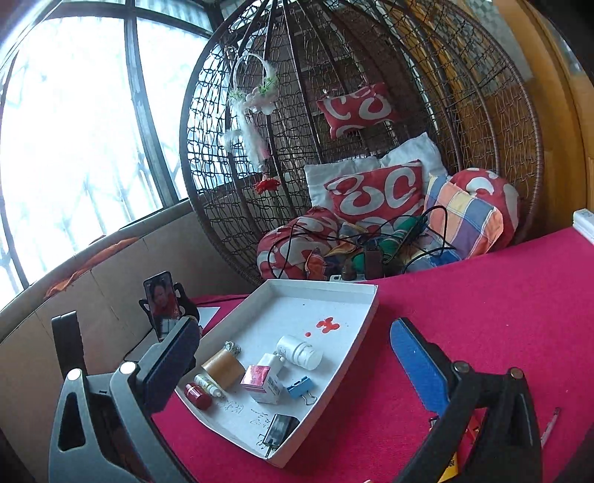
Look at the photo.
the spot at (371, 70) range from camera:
68.4 centimetres.
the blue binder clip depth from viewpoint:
25.0 centimetres.
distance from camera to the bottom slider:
No bottom slider visible.
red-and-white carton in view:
1.
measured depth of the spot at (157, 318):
39.5 centimetres.
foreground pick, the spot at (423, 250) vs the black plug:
The black plug.
